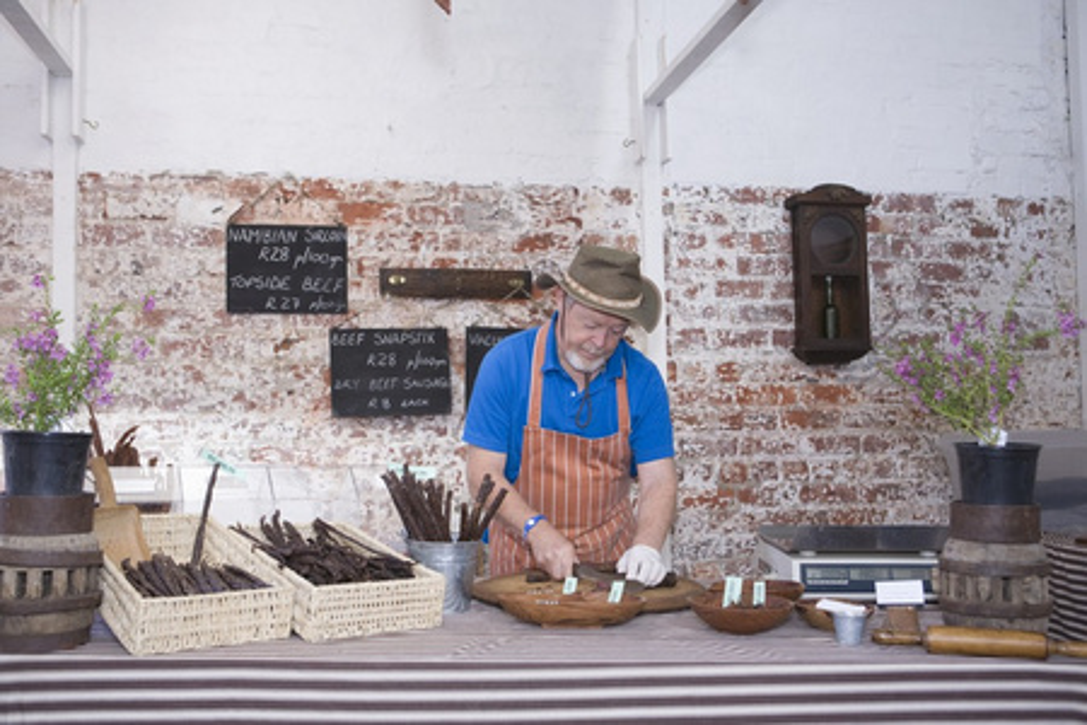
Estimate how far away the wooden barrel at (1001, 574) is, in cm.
193.5
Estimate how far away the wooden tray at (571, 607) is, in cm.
210.9
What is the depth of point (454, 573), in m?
2.299
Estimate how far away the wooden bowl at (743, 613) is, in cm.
205.1
